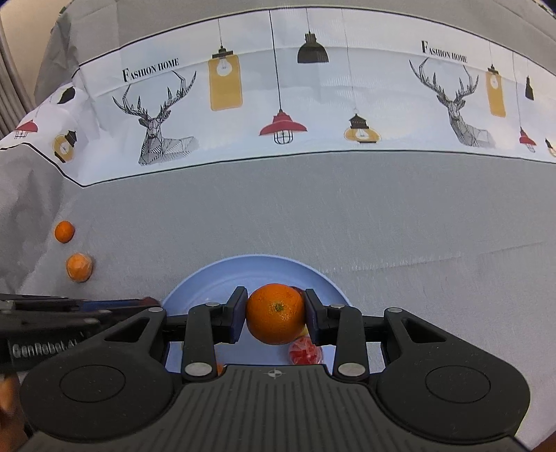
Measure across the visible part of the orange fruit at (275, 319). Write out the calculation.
Real size: about 3.1 cm
Edges: (275, 283), (275, 344)
Size in pixels = 344 - 283 = 61 px
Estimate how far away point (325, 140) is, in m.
0.411
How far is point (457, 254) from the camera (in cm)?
26.2
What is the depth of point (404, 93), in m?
0.409
